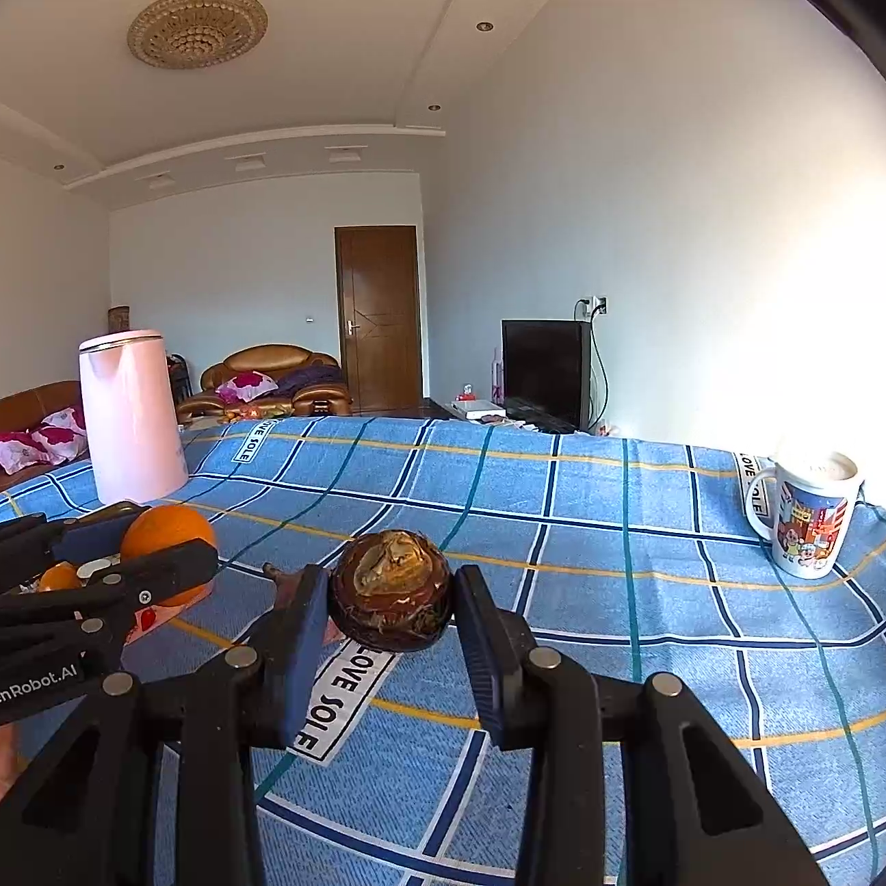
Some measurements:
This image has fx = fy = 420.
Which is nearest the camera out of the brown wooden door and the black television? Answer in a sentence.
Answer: Of the two, the brown wooden door and the black television, the one nearest the camera is the black television.
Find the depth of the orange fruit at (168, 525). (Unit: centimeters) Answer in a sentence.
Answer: The orange fruit at (168, 525) is at a depth of 16 centimeters.
